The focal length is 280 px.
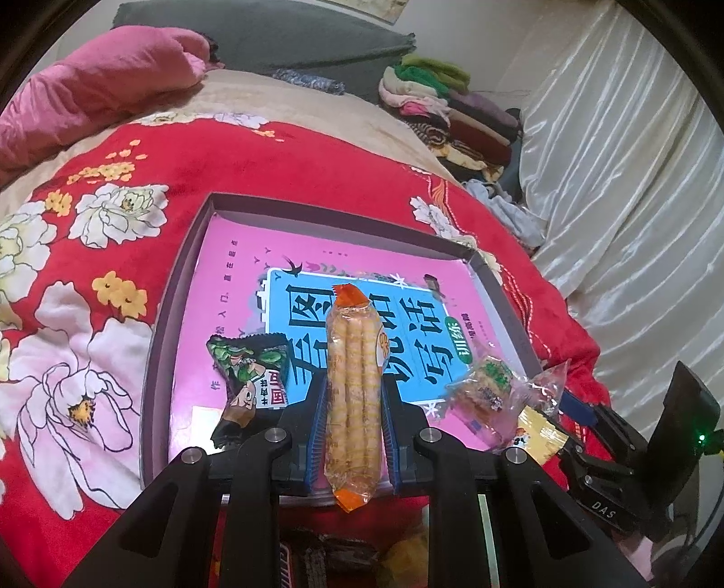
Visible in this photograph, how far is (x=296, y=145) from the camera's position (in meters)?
0.421

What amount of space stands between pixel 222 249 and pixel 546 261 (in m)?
1.541

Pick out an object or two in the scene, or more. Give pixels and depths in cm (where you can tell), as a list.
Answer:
- green-and-black snack packet (250, 384): 12.0 cm
- white curtain (634, 203)
- shallow grey tray (180, 280): 15.4 cm

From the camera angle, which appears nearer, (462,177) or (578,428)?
(578,428)

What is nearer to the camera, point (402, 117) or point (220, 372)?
point (220, 372)

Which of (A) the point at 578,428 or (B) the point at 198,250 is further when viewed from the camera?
(A) the point at 578,428

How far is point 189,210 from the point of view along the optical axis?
8.66 inches

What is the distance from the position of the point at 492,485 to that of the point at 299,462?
5.6cm

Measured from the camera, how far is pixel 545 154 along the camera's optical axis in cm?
136.5

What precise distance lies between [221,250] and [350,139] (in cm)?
53.7

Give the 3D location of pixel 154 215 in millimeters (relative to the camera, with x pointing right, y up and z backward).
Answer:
(-178, 71, -186)

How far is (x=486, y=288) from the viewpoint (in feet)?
1.006

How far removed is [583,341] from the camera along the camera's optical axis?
1.100 ft

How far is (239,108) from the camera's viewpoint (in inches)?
21.13

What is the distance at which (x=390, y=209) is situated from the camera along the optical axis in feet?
1.239

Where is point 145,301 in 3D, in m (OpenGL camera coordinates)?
(-0.137, -0.003, -0.139)

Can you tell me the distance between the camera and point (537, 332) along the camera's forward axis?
29.0 cm

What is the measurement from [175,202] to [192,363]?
170 mm
